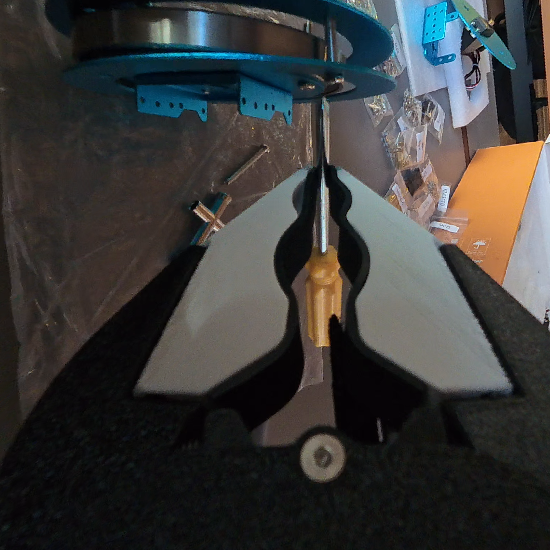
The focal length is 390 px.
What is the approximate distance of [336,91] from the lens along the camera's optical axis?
0.412 ft

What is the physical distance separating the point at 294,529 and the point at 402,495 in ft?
0.044

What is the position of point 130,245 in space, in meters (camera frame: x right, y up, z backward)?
(-0.064, 0.016, -0.189)

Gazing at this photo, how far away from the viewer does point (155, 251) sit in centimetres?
19.8

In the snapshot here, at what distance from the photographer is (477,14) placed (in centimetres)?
41.2

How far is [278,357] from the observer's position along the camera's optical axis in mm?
73

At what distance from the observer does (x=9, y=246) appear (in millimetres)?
159

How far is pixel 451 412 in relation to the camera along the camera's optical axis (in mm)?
62

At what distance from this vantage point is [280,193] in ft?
0.370

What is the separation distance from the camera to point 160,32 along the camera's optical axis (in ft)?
0.300

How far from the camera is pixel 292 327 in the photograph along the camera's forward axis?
0.254 feet

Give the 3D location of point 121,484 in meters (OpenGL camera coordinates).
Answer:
(-0.018, -0.025, -0.058)

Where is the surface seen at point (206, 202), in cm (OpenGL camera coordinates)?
(-3.5, 4.2, -21.3)
